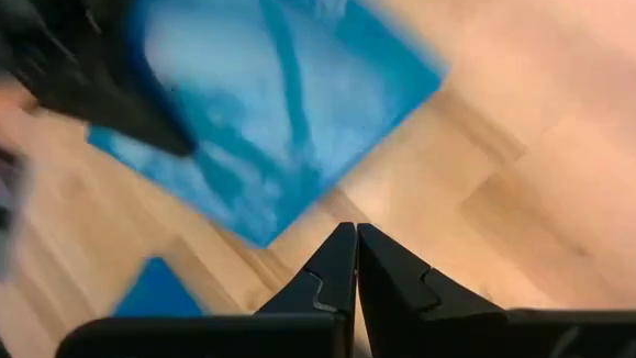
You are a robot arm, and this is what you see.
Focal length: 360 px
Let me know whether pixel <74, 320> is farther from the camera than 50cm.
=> No
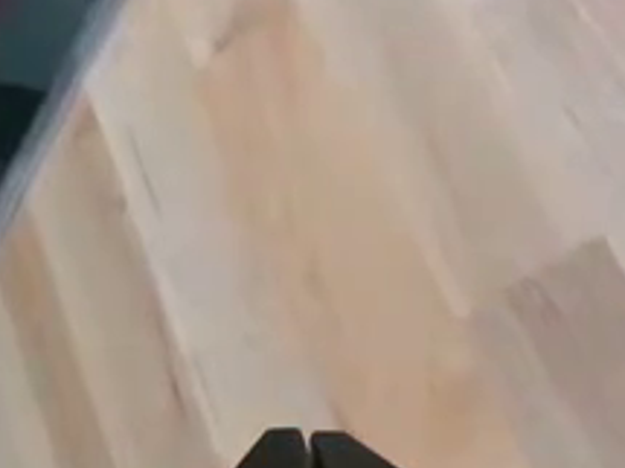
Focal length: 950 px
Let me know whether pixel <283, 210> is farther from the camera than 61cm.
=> No
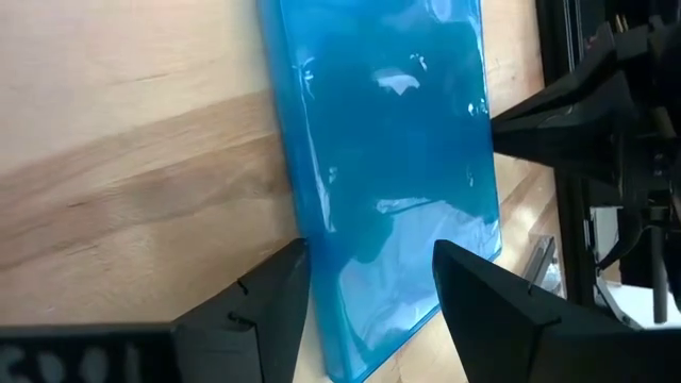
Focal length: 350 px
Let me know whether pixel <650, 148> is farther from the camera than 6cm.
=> Yes
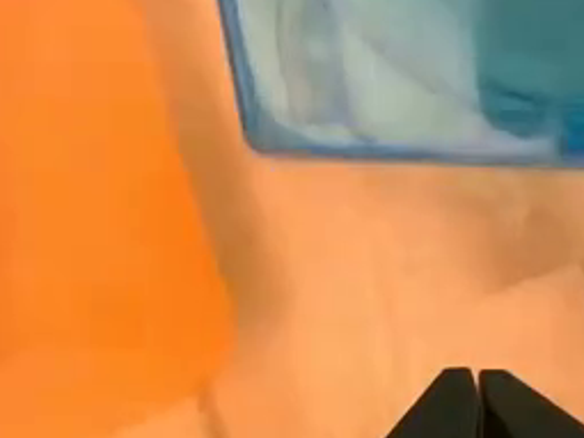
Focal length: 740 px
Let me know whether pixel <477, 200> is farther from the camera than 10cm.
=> Yes
